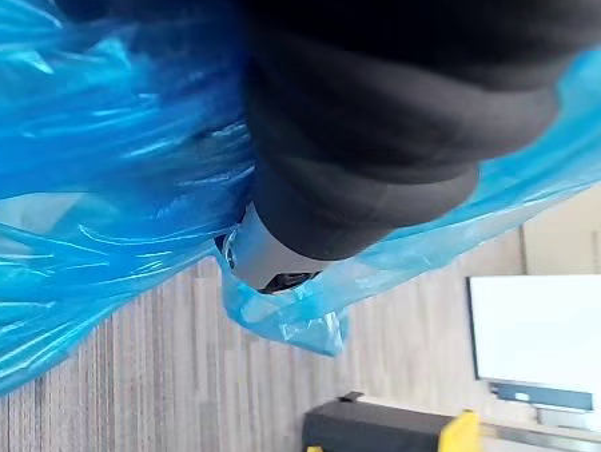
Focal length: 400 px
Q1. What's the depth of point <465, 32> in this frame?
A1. 4.8 cm

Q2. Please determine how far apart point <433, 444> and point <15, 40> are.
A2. 125.6 cm

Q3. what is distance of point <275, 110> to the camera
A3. 6.7 cm

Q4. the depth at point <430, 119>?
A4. 6.0 cm

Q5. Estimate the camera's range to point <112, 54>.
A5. 7.6 cm

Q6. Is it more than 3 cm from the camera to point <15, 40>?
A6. yes

